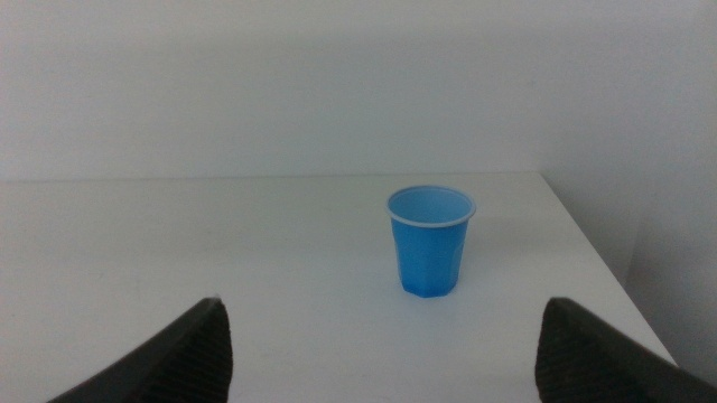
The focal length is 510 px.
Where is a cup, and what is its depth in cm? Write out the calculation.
Pixel: (429, 208)
Opposite edges: (426, 185), (447, 294)
Apparent size = √((447 − 426)² + (294 − 185)²) = 111 px
True size ≈ 9.2 cm
Distance from the camera = focal length × true size / apparent size = 510 × 9.2 / 111 = 42.3 cm
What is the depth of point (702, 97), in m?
0.561
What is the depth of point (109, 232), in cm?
54.9
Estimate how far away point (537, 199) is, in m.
0.580
